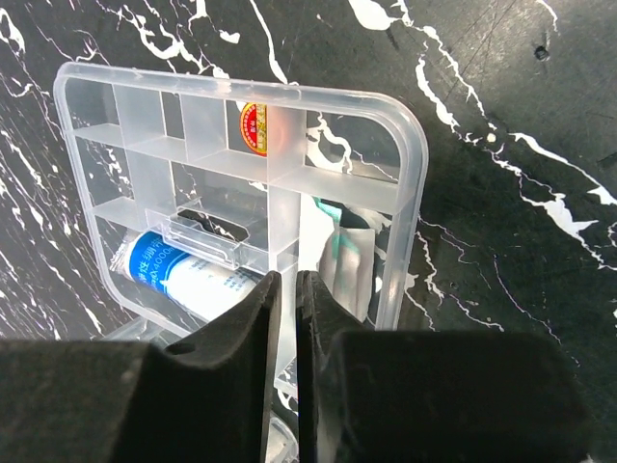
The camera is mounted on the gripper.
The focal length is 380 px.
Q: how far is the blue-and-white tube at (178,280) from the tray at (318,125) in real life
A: 114 mm
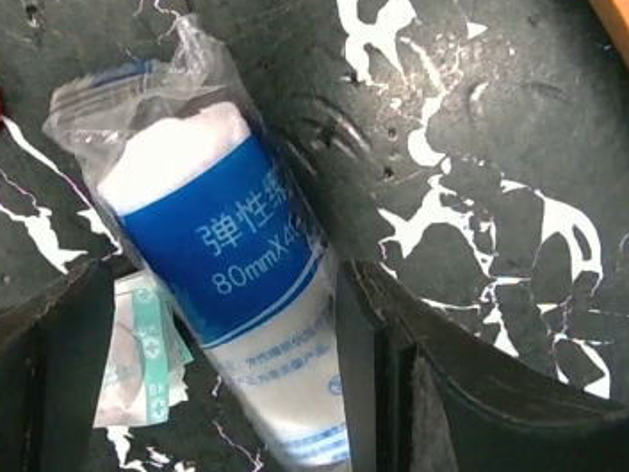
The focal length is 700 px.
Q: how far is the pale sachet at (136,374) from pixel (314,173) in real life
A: 62 mm
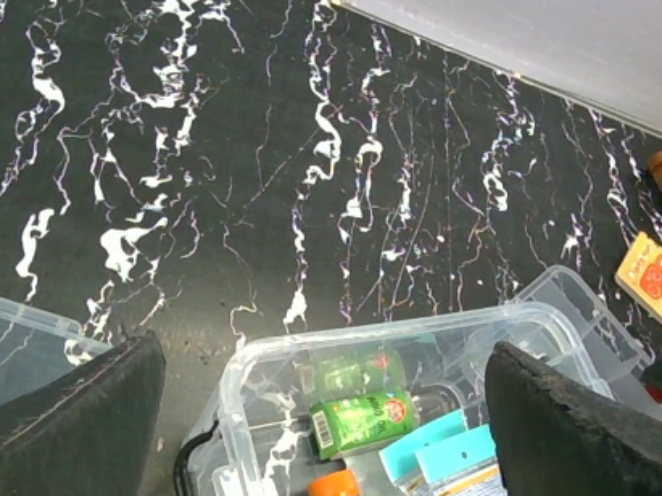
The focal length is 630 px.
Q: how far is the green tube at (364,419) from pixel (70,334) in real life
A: 186 mm
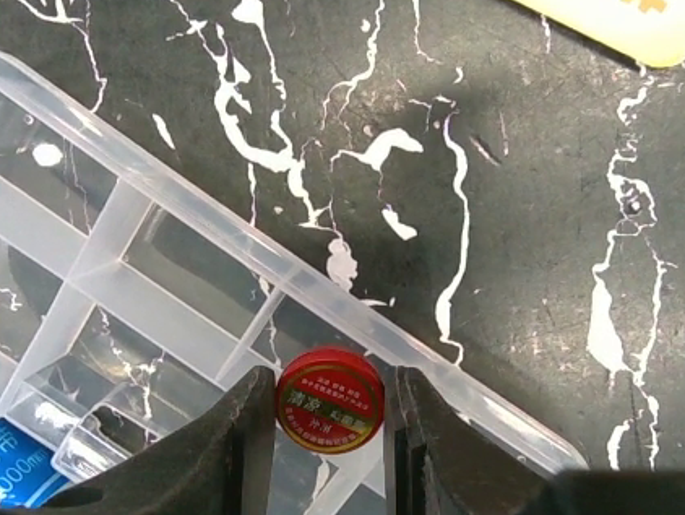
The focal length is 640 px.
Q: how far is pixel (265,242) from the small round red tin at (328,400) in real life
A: 52 mm
